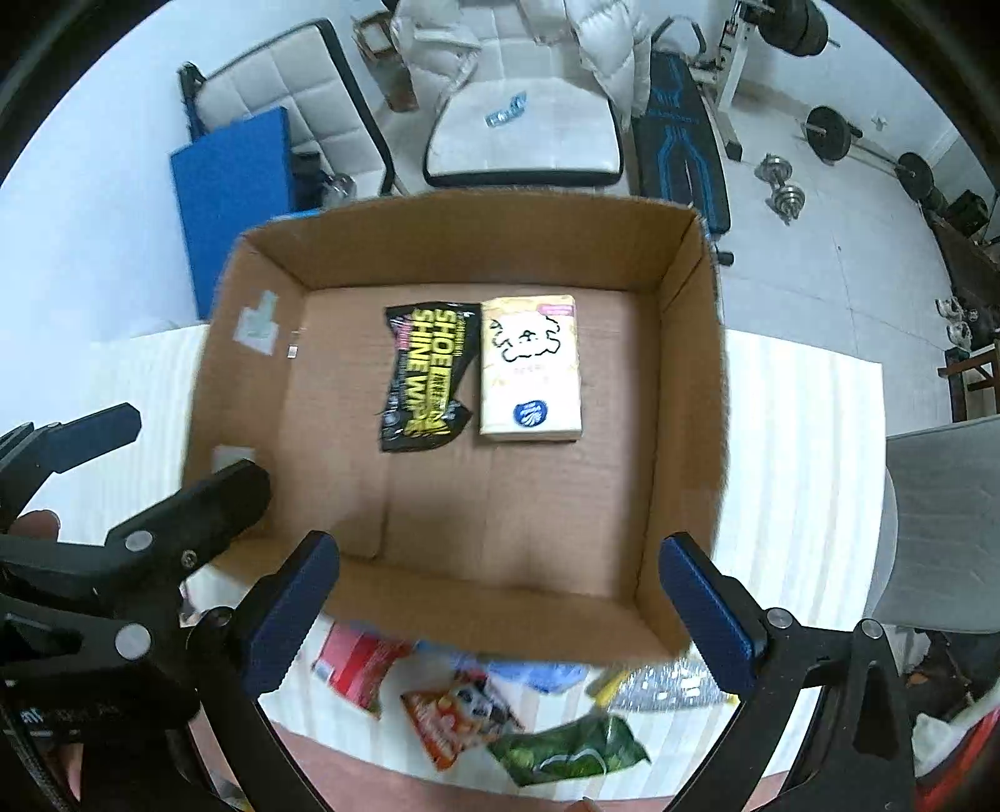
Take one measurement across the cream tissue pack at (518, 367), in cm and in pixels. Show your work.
Physical size ~ 6.1 cm
Endpoints: (482, 367), (579, 367)
Apparent size = 579 - 482 = 97 px
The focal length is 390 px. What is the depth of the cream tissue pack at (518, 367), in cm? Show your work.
Distance from the camera = focal length * physical size / apparent size = 390 * 6.1 / 97 = 24.5 cm
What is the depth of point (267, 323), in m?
0.283
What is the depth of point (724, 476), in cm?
15.6
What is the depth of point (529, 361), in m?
0.237
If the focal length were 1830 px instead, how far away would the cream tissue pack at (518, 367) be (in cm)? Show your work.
Distance from the camera = focal length * physical size / apparent size = 1830 * 6.1 / 97 = 115.1 cm
